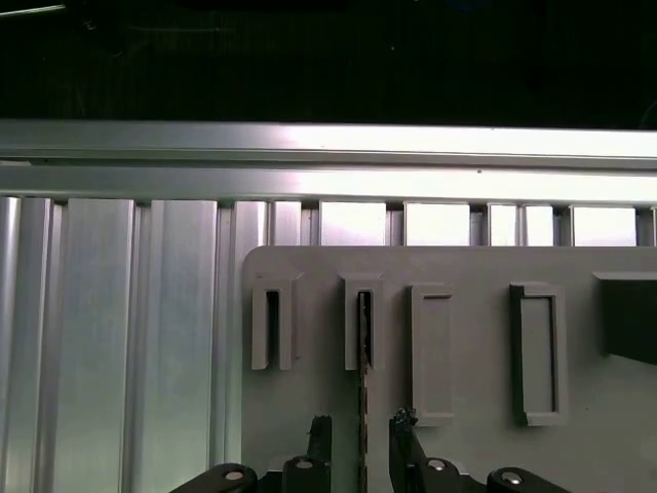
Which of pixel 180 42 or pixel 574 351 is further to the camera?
pixel 180 42

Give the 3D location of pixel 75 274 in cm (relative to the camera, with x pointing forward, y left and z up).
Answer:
(18.6, 11.6, -1.0)

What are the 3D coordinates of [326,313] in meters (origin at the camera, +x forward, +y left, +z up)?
(0.181, 0.000, -0.027)

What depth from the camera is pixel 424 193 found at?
190mm

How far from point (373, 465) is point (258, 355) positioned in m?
0.075

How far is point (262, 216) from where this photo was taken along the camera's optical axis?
0.619ft

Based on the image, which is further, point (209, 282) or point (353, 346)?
point (209, 282)

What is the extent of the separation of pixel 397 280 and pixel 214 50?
0.933 m

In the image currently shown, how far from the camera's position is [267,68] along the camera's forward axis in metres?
0.909

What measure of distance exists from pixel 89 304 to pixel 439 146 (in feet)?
0.583

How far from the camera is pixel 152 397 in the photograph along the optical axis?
0.184 metres

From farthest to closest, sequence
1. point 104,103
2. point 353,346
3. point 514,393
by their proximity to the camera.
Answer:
1. point 104,103
2. point 514,393
3. point 353,346

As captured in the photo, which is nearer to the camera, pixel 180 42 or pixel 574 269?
pixel 574 269

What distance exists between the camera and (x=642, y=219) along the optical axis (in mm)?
193

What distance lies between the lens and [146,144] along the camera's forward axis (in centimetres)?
18.8

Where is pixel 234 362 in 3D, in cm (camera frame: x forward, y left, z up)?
(18.4, 4.2, -5.0)

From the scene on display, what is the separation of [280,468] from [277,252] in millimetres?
93

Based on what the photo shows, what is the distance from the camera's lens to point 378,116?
2.943 ft

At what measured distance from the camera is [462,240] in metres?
0.189

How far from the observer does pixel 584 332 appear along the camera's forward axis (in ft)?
0.597

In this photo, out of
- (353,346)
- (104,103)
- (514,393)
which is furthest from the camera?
(104,103)

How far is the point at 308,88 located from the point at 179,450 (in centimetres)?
85.1

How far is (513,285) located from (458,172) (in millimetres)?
58
